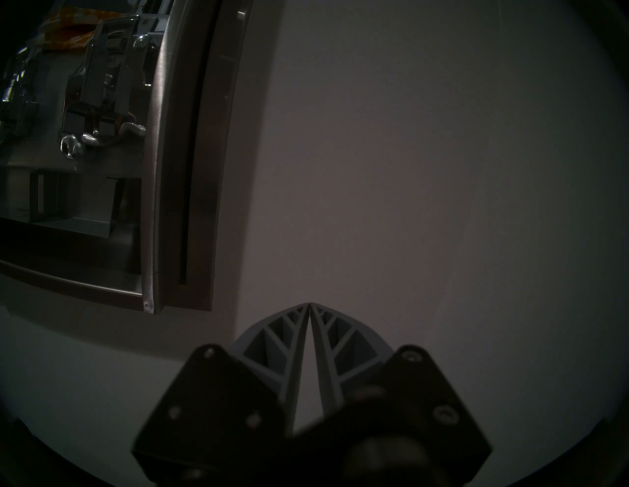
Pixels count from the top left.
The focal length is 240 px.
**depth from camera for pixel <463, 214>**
About 233 mm.

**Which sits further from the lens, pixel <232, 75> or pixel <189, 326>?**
Pixel <189, 326> lies farther out.

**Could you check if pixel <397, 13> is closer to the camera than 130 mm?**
nope

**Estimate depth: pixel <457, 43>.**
It's 195 mm away.

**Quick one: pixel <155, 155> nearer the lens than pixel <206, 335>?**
yep

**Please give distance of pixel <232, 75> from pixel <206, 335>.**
Around 232 mm.

